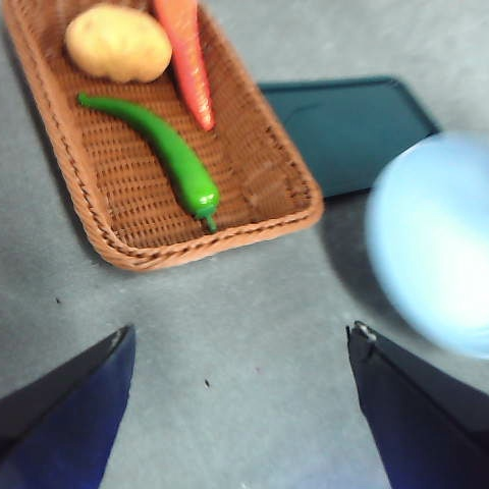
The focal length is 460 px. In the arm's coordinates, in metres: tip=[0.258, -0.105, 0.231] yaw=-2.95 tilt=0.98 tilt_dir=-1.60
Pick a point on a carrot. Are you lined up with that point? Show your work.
Carrot: pixel (187, 61)
Spot straight below the gripper: (140, 474)
Offset right in the picture ≈ -0.004 m
Offset up in the picture ≈ 0.342 m
Picture right, in the arm's axes = (cos(yaw), sin(yaw)) = (cos(-2.95), sin(-2.95)) = (-0.982, -0.190)
Picture up, in the arm's axes = (-sin(yaw), cos(yaw)) = (0.190, -0.982)
Move = offset right × picture right + offset up × picture up = -0.004 × (-0.982, -0.190) + 0.342 × (0.190, -0.982) = (0.069, -0.335) m
New position = tip + move = (0.258, -0.105) + (0.069, -0.335) = (0.327, -0.440) m
Distance to move = √(0.069² + (-0.335)²) = 0.342 m
Lined up (within 0.02 m)? 0.342 ≥ 0.02, so no
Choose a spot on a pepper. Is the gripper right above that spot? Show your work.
Pepper: pixel (160, 143)
Spot straight below the gripper: (140, 474)
Offset right in the picture ≈ -0.018 m, ignoring height (the point only appears right of the landing spot because of the viewpoint)
Offset up in the picture ≈ 0.248 m
Picture right, in the arm's axes = (cos(yaw), sin(yaw)) = (cos(-2.95), sin(-2.95)) = (-0.982, -0.190)
Picture up, in the arm's axes = (-sin(yaw), cos(yaw)) = (0.190, -0.982)
Move = offset right × picture right + offset up × picture up = -0.018 × (-0.982, -0.190) + 0.248 × (0.190, -0.982) = (0.065, -0.240) m
New position = tip + move = (0.258, -0.105) + (0.065, -0.240) = (0.323, -0.345) m
Distance to move = √(0.065² + (-0.240)²) = 0.249 m
Lined up (within 0.02 m)? 0.249 ≥ 0.02, so no
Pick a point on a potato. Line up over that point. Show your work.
Potato: pixel (119, 43)
Spot straight below the gripper: (140, 474)
Offset right in the picture ≈ -0.064 m
Offset up in the picture ≈ 0.324 m
Picture right, in the arm's axes = (cos(yaw), sin(yaw)) = (cos(-2.95), sin(-2.95)) = (-0.982, -0.190)
Picture up, in the arm's axes = (-sin(yaw), cos(yaw)) = (0.190, -0.982)
Move = offset right × picture right + offset up × picture up = -0.064 × (-0.982, -0.190) + 0.324 × (0.190, -0.982) = (0.124, -0.306) m
New position = tip + move = (0.258, -0.105) + (0.124, -0.306) = (0.382, -0.411) m
Distance to move = √(0.124² + (-0.306)²) = 0.330 m
Lined up before the move (within 0.02 m)? 0.330 ≥ 0.02, so no
